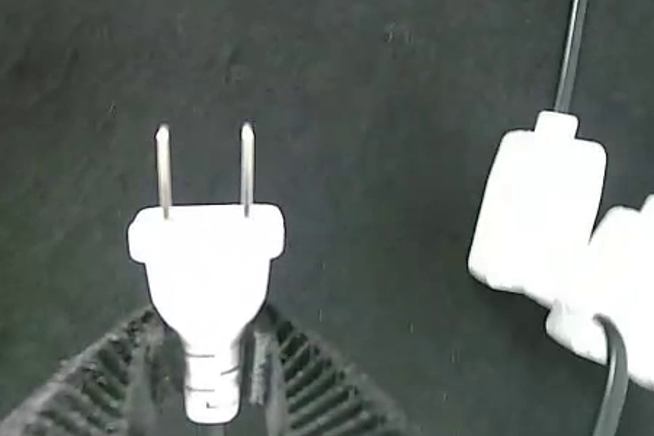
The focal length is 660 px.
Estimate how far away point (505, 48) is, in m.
0.214
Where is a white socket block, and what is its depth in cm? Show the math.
Location: (541, 201)
Endpoints: (512, 291), (569, 115)
Size in the image = √((569 - 512)² + (291 - 115)²) = 185 px
Physical size ≈ 5.8 cm
Depth = focal length · physical size / size in the image = 660 · 5.8 / 185 = 20.7 cm
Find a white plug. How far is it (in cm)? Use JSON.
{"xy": [205, 253], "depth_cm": 11.8}
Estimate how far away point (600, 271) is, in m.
0.209
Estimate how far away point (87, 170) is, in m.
0.209
